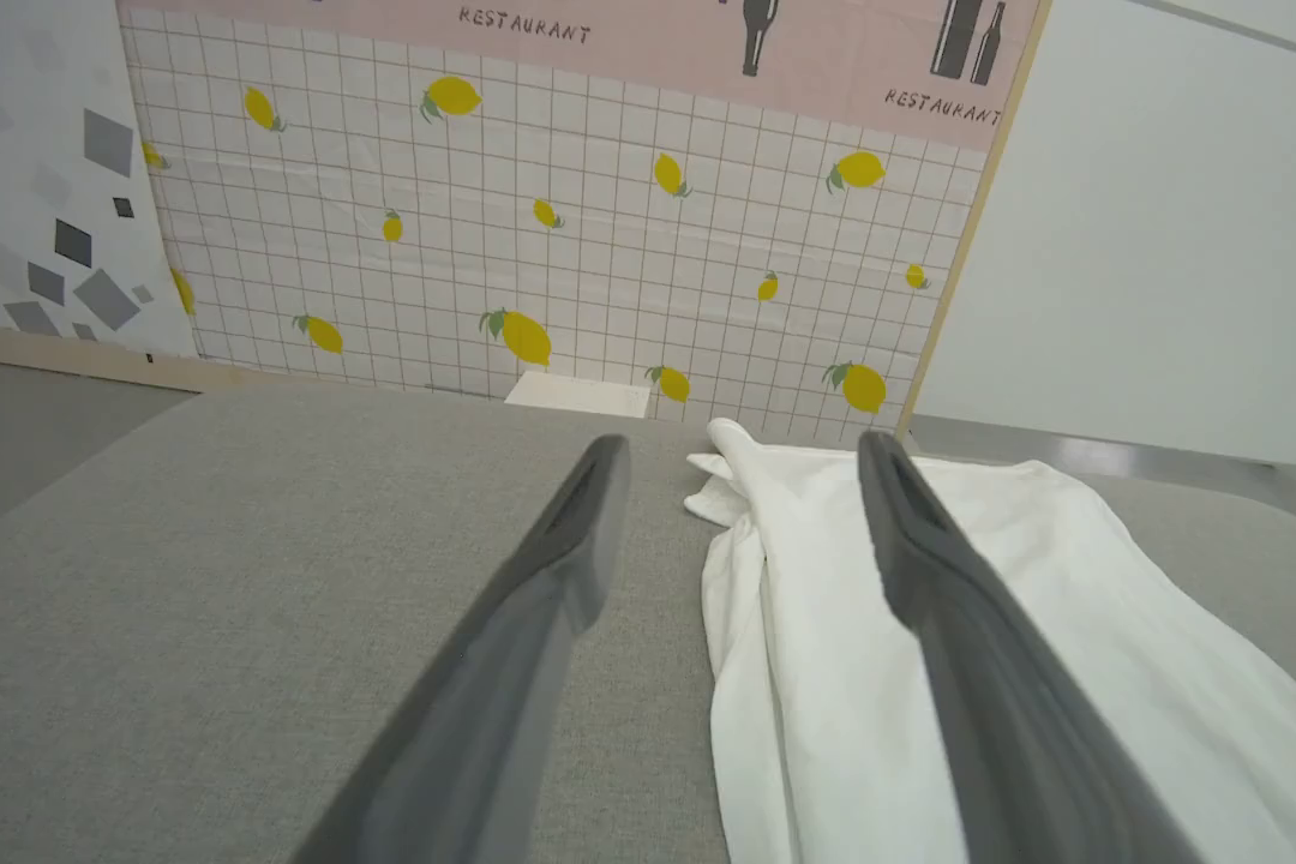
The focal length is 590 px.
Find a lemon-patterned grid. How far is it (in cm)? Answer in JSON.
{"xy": [557, 229], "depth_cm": 92.1}
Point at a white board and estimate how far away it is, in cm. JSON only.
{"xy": [1239, 214], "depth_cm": 108.9}
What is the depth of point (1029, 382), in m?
1.253
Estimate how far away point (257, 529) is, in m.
0.344
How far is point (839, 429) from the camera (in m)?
1.104
